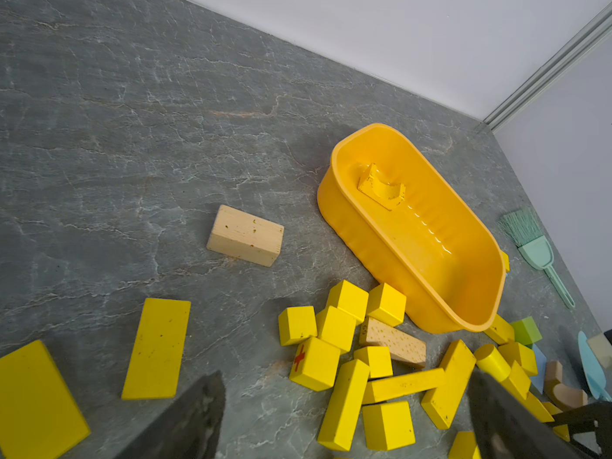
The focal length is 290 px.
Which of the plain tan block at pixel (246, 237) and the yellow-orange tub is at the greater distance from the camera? yellow-orange tub
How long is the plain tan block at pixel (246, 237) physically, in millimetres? 59
